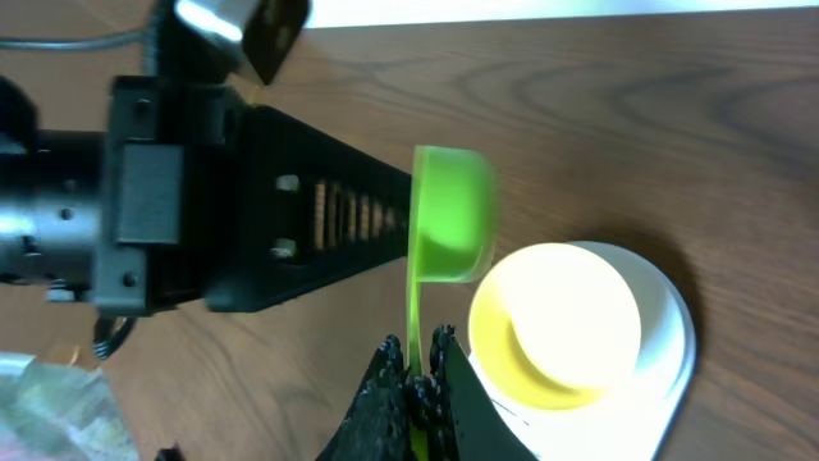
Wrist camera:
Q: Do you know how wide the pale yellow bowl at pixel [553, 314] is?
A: 11.7 cm.
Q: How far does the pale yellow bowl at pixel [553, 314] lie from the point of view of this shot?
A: 32.8 cm.
